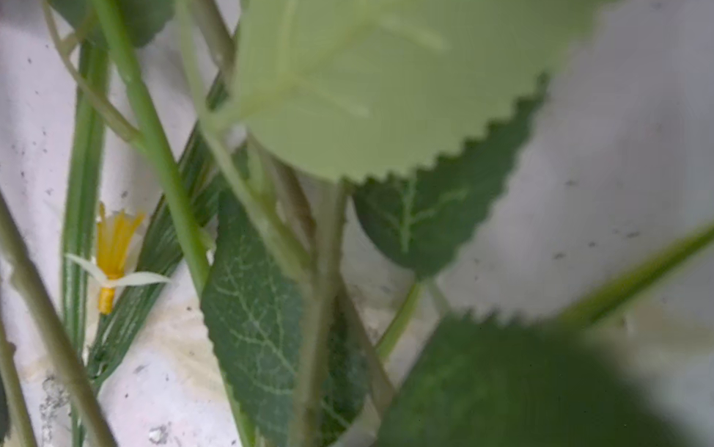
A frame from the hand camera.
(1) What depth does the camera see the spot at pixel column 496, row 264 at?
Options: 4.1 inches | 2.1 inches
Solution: 4.1 inches
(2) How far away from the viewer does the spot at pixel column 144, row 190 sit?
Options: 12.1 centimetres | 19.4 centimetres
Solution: 12.1 centimetres
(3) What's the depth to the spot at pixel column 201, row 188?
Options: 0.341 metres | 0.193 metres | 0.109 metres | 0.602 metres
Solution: 0.109 metres
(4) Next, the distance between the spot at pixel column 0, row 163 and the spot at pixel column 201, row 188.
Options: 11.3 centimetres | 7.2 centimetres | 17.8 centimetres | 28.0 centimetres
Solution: 7.2 centimetres
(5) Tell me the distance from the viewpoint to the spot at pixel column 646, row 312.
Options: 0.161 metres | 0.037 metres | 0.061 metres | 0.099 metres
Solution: 0.099 metres
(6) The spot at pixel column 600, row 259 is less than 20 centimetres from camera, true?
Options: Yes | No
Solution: Yes
